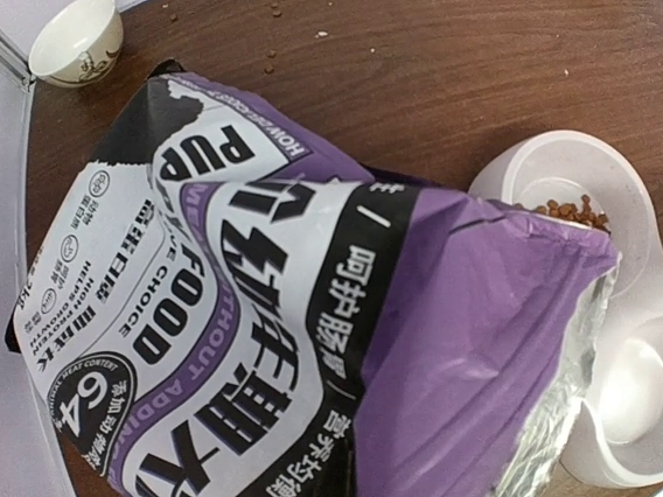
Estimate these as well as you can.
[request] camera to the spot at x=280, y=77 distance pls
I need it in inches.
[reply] 13.5 inches
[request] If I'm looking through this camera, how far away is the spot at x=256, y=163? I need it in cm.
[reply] 14.4 centimetres
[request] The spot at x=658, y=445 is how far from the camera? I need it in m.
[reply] 0.213 metres
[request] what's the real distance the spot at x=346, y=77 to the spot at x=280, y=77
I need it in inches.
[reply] 2.4 inches
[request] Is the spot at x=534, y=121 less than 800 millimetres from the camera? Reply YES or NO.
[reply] YES
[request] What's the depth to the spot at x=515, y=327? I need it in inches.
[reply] 3.2 inches
